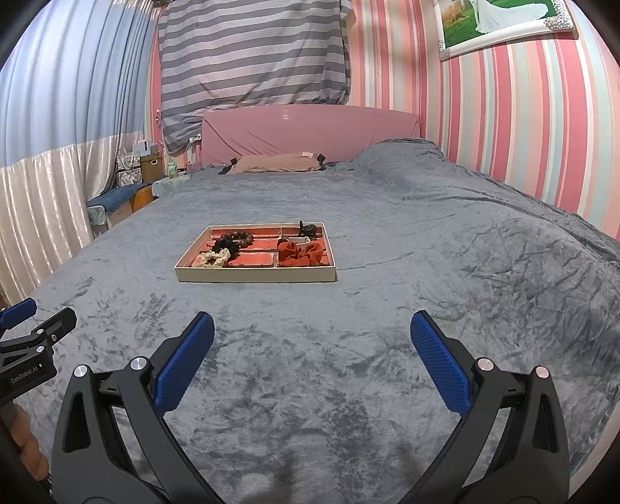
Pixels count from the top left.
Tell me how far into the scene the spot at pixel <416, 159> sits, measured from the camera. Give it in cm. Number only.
149.3
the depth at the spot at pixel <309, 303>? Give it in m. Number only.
0.405
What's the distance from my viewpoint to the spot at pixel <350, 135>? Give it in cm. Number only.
188.4
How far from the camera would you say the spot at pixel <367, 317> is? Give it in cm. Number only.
37.3
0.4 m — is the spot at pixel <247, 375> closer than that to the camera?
Yep
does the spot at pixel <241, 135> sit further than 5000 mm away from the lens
Nope
